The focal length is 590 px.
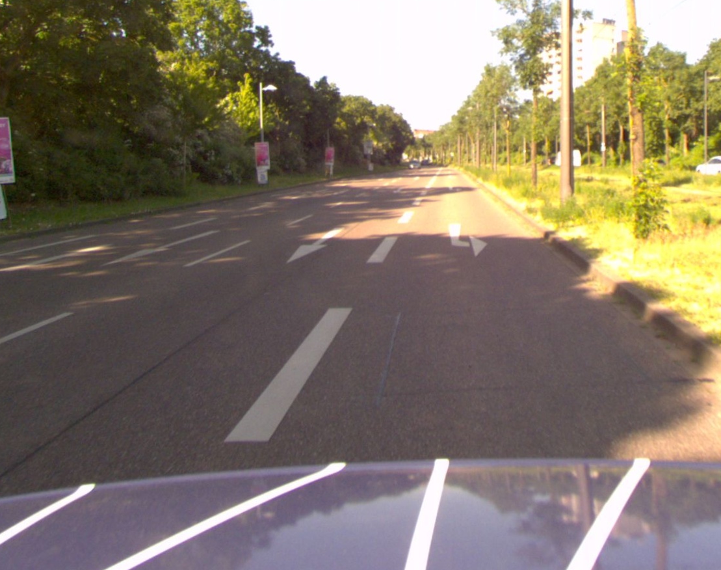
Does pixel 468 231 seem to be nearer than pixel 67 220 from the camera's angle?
Yes

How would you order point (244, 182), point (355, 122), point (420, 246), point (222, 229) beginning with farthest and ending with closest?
point (355, 122)
point (244, 182)
point (222, 229)
point (420, 246)

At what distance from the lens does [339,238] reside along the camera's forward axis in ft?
44.3

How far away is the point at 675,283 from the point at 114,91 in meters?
21.8

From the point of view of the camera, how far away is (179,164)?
32.5 m

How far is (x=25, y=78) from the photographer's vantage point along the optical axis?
21082 mm

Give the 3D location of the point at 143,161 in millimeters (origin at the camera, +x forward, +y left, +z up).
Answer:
(30712, 10598, 6276)

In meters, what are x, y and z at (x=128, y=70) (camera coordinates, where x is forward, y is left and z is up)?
(19.65, 7.49, 7.06)

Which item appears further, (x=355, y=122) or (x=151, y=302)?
(x=355, y=122)

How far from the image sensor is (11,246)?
1502 cm

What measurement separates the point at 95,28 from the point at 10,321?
57.7 feet

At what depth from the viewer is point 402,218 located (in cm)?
1721

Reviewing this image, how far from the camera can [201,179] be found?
118 feet

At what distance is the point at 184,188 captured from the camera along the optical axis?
91.0 ft

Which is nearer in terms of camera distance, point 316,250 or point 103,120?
point 316,250

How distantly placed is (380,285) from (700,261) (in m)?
4.29

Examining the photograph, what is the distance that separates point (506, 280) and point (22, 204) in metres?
18.1

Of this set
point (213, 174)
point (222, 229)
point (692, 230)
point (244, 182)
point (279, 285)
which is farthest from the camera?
point (244, 182)

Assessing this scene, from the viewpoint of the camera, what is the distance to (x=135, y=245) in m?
14.0

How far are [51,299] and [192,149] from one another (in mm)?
27747

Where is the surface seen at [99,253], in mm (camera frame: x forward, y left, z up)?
(13049, 5183, 745)

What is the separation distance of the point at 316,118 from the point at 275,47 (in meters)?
6.77

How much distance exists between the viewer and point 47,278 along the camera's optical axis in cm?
1030
